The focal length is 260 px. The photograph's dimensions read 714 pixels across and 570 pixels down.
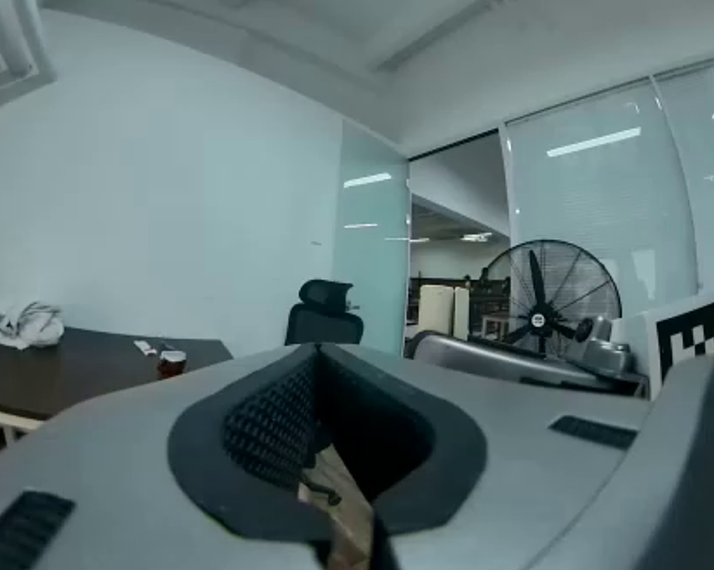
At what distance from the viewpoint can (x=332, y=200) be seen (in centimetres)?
202.9

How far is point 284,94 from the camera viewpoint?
1.66 metres

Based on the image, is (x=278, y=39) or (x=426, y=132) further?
(x=426, y=132)

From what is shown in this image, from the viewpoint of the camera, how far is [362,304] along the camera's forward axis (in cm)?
226.5

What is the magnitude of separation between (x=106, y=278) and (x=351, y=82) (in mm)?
2893

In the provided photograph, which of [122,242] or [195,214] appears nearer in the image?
[122,242]

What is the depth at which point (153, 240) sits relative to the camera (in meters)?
1.21

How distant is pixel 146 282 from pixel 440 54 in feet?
11.37

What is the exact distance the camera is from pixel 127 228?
3.619ft

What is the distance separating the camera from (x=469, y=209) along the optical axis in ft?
12.43

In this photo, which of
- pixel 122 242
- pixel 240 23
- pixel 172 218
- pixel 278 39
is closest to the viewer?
pixel 122 242

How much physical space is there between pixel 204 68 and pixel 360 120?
169.9cm

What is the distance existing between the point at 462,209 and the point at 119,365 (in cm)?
405.0

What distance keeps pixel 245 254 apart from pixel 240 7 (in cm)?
231.2

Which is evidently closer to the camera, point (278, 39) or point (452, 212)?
point (278, 39)

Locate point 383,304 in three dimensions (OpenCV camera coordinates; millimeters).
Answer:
(232, 180, 2412)

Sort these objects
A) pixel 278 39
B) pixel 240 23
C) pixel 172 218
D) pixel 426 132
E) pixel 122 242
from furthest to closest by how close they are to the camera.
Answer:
1. pixel 426 132
2. pixel 278 39
3. pixel 240 23
4. pixel 172 218
5. pixel 122 242

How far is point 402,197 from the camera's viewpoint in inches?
97.72

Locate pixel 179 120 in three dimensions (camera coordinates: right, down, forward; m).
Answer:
(-1.101, -0.984, 1.190)

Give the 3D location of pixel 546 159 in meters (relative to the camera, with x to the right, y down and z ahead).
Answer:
(1.445, -0.841, 1.629)

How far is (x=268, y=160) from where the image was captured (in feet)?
5.36

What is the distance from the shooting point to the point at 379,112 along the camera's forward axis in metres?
2.62

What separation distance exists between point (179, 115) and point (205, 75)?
0.39 metres
